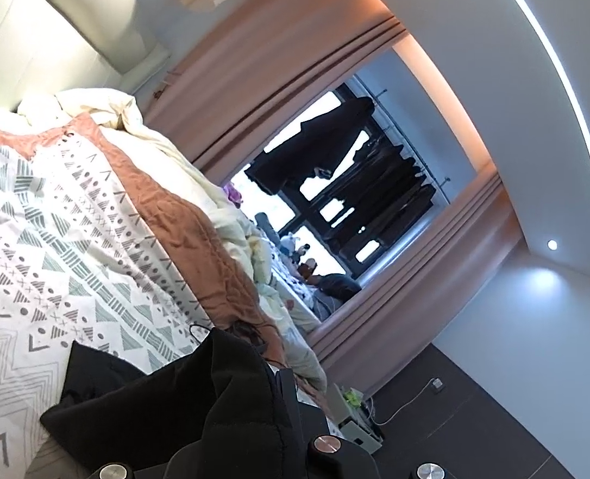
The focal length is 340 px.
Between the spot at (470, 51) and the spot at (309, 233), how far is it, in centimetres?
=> That's roughly 211.4 cm.
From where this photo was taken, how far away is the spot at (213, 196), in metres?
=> 1.308 m, roughly.
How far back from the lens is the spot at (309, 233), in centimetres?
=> Depth: 310.7 cm.
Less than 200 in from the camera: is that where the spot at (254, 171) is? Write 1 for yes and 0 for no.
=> 1
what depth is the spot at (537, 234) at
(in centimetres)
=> Roughly 213.1 cm from the viewpoint.
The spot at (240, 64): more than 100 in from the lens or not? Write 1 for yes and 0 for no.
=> 0
